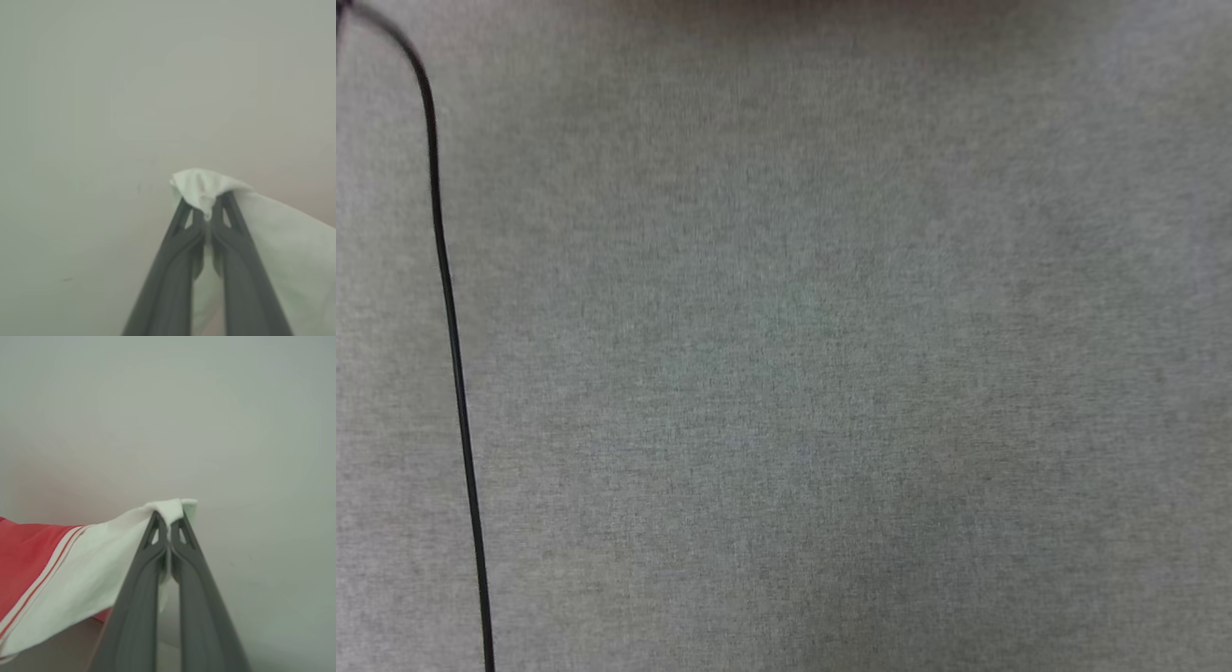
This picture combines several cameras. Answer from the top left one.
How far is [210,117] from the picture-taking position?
1.067 ft

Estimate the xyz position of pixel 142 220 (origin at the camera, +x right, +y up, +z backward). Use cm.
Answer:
(-3.0, -6.2, -36.0)

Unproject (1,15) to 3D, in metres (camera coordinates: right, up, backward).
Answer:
(-0.152, 0.141, -0.288)

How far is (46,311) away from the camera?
0.39m

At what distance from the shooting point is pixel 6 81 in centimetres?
30.6

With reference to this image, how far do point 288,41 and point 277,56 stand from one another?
0.81 inches

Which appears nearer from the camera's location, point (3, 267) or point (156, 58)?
point (156, 58)

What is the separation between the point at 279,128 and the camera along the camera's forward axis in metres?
0.33

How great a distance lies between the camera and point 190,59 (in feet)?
1.00

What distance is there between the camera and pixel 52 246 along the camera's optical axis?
1.198ft

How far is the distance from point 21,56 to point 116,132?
11.2 cm

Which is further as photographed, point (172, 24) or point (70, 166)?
point (70, 166)

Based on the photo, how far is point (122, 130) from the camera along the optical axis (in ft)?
1.07

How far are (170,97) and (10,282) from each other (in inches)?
11.55

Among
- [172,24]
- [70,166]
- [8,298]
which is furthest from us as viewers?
[8,298]

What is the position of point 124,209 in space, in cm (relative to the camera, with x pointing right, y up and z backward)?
(-5.0, -4.9, -35.5)

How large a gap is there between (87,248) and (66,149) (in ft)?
0.41

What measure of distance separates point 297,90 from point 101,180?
0.25 metres

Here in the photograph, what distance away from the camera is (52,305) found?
1.285 feet

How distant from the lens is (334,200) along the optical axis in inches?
14.48

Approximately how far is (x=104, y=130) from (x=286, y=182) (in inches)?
8.92

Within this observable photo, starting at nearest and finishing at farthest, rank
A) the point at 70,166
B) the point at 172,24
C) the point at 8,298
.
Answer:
1. the point at 172,24
2. the point at 70,166
3. the point at 8,298
